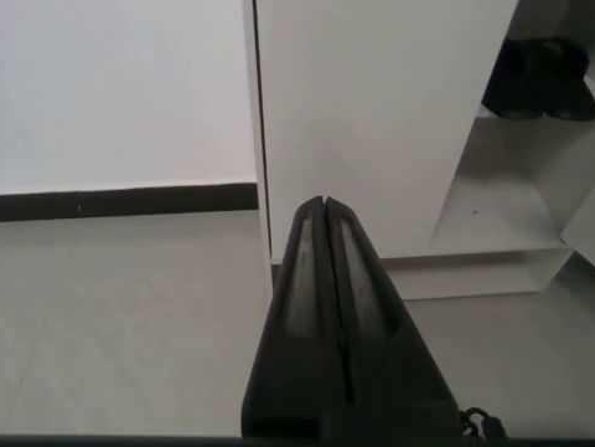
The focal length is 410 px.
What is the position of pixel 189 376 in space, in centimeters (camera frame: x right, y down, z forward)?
(-14.6, 20.4, 52.9)

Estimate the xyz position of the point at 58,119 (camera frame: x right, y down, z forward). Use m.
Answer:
(-0.344, -0.149, 0.567)

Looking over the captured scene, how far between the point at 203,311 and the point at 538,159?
21.19 inches

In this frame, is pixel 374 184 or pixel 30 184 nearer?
pixel 374 184

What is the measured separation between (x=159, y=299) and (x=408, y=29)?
0.487 meters

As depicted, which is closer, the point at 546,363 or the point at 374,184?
the point at 374,184

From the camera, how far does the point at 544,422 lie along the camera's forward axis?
51.6cm

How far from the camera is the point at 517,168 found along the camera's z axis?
0.626 m

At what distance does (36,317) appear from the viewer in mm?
575

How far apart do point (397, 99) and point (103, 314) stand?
49.8cm

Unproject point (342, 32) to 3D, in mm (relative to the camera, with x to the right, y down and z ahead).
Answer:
(34, -147, 311)

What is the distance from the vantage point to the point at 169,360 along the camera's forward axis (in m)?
0.542

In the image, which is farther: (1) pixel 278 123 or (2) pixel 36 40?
(2) pixel 36 40

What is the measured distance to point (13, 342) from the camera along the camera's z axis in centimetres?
55.2

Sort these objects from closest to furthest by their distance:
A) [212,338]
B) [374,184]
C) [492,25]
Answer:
[492,25] → [374,184] → [212,338]

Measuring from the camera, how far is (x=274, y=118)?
358 mm

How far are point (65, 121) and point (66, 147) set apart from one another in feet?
0.145

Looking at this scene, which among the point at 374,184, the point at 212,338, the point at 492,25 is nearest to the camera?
the point at 492,25

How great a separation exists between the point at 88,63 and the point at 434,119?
0.441 metres

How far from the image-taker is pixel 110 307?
58.8 cm

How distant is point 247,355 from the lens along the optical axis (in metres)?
0.550

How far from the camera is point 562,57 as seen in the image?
0.466 meters

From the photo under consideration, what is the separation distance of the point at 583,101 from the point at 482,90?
0.154m
